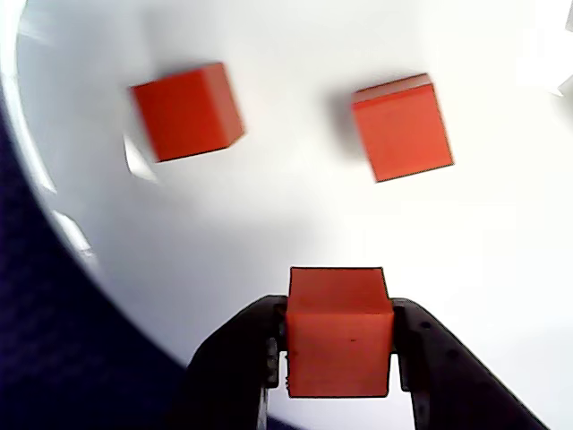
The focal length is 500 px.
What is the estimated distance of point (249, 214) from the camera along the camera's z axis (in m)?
0.17

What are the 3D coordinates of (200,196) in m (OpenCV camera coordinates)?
(-0.043, -0.005, 0.167)

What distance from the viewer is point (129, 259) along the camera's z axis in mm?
178

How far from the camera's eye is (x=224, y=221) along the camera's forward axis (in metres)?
0.17

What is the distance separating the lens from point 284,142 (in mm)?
159

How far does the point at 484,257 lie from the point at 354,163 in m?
0.06

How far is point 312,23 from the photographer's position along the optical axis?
0.477ft

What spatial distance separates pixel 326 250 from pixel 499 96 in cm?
7.8

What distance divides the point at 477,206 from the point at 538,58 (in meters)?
0.06

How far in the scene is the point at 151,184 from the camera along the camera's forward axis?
0.17 m

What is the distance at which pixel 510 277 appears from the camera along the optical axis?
162 millimetres

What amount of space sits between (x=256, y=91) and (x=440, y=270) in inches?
3.38

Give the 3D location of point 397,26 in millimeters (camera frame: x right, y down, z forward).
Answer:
(23, -58, 143)

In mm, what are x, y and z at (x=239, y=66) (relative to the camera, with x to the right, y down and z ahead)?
(-27, -47, 152)

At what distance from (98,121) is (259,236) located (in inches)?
2.93

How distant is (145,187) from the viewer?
0.17 metres

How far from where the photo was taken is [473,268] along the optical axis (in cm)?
16.3
